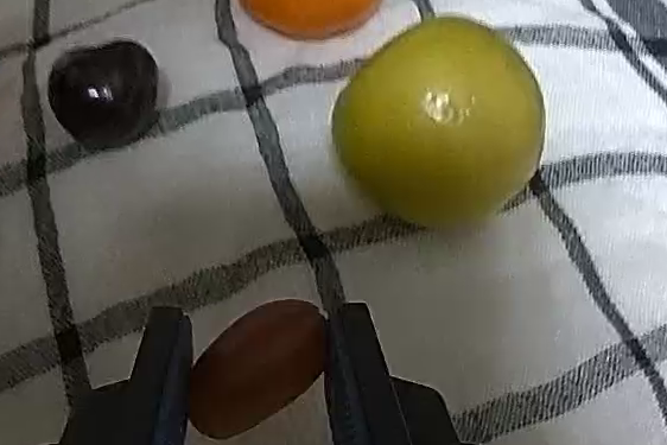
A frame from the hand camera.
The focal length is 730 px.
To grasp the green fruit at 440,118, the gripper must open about 4.5 centimetres.
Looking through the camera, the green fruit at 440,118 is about 14.6 centimetres away.
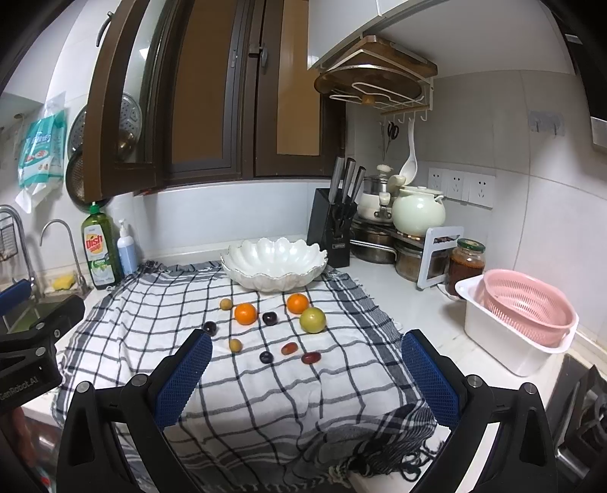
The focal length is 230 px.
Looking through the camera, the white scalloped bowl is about 69.7 centimetres away.
